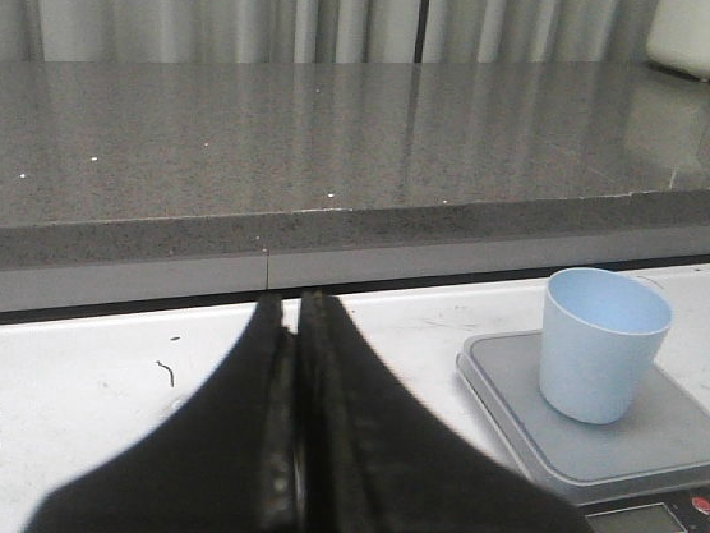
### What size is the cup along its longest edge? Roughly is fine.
Approx. 0.10 metres.

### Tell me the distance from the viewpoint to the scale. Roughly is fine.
Approx. 0.39 metres.

